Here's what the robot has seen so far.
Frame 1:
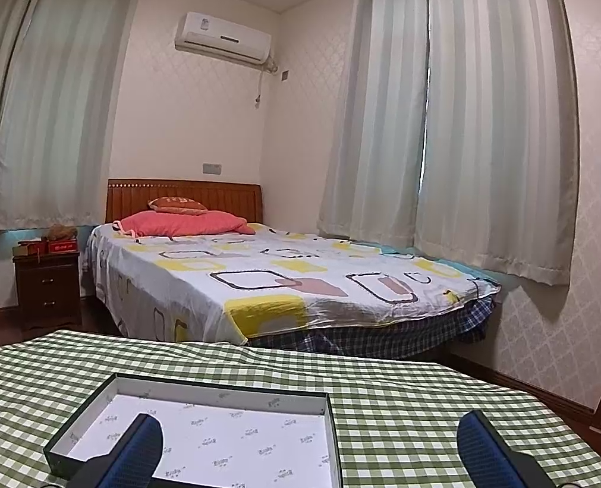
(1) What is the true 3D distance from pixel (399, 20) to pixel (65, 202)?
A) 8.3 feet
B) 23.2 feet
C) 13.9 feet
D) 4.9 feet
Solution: A) 8.3 feet
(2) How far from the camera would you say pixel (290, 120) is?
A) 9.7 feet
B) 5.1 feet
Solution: A) 9.7 feet
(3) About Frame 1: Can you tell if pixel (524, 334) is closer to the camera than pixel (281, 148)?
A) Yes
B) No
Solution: A) Yes
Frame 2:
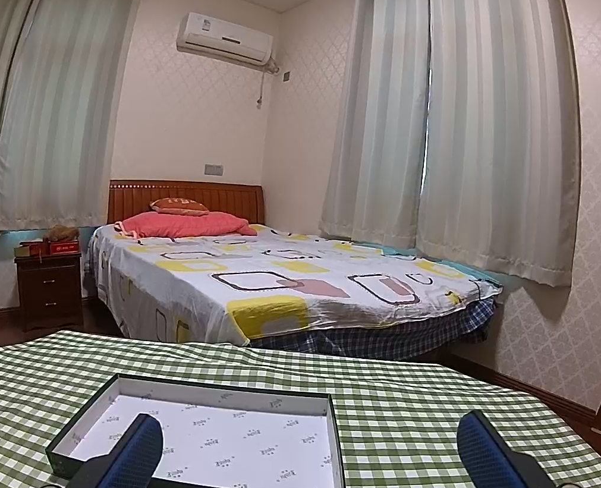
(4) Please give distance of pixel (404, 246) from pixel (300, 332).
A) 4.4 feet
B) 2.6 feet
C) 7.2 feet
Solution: A) 4.4 feet
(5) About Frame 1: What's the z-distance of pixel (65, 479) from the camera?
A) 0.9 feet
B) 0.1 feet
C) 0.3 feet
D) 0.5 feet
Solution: A) 0.9 feet
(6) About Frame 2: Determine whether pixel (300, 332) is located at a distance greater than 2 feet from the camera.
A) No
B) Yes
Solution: B) Yes
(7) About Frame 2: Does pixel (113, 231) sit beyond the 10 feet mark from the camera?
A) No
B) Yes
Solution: A) No
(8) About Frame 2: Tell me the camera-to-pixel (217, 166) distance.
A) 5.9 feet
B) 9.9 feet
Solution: B) 9.9 feet
